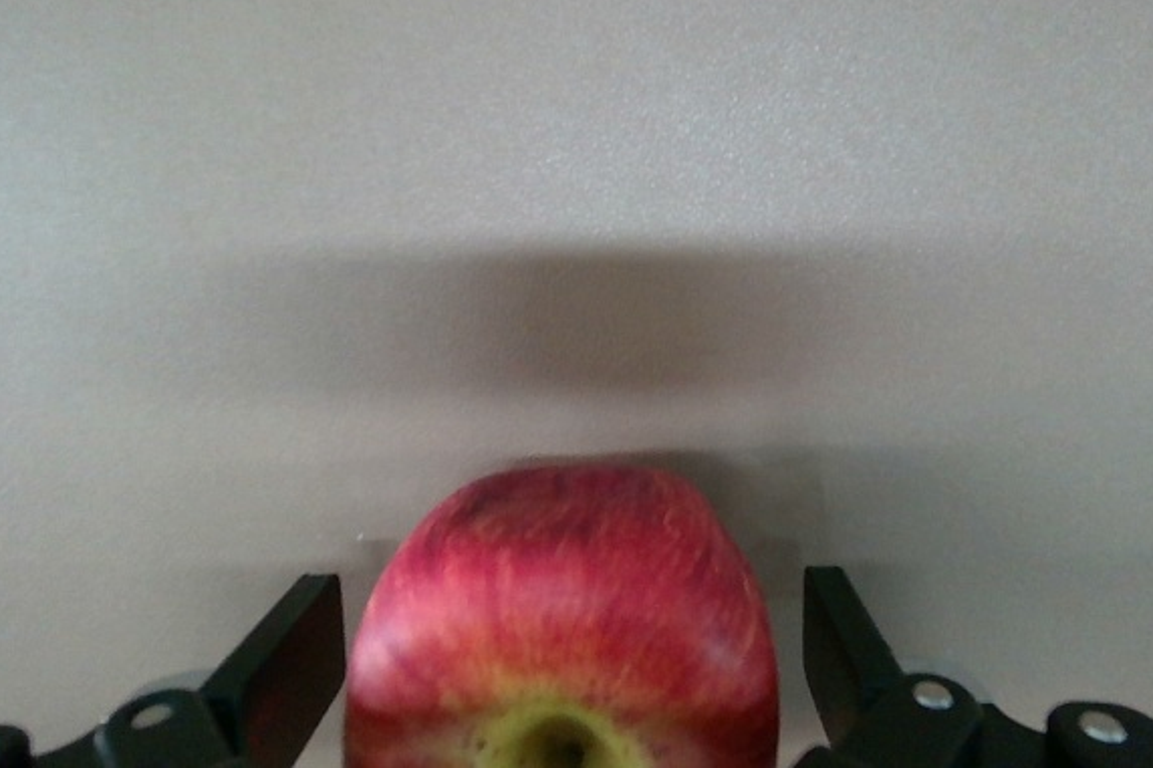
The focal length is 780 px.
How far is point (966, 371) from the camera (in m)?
0.152
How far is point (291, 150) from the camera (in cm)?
15.4
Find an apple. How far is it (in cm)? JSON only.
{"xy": [569, 617], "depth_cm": 10.1}
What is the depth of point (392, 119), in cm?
15.3
